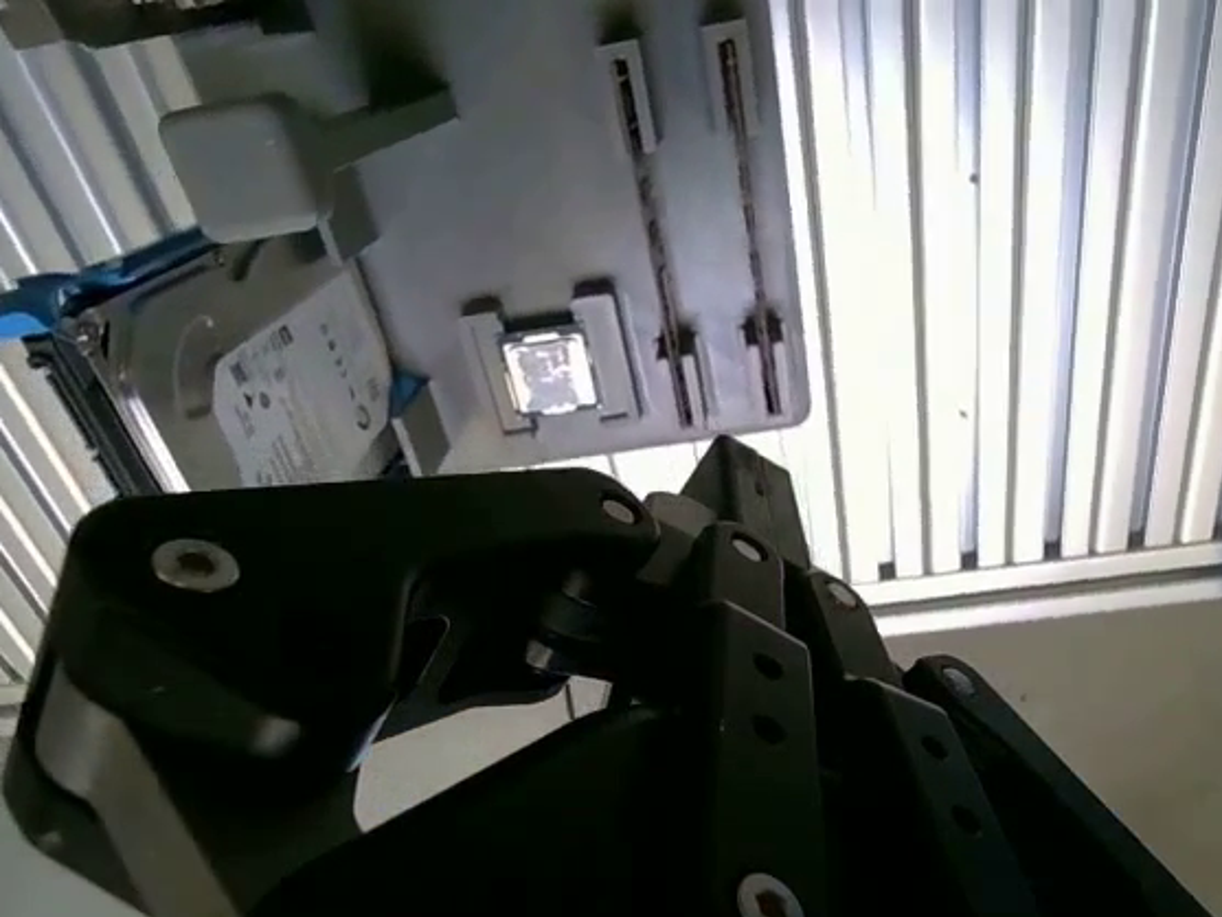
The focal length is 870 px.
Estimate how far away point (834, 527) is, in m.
0.415
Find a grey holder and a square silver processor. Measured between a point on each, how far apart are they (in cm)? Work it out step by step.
Grey holder: at (266, 170), depth ≈ 19.7 cm
Square silver processor: at (549, 360), depth ≈ 35.2 cm
Offset across the image ≈ 4.1 cm
Depth offset = 35.2 - 19.7 = 15.5 cm
Distance = √(offset across the image² + depth offset²) = √(4.1² + 15.5²) = 16.0 cm
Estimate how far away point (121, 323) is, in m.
0.218
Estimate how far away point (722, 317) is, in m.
0.352
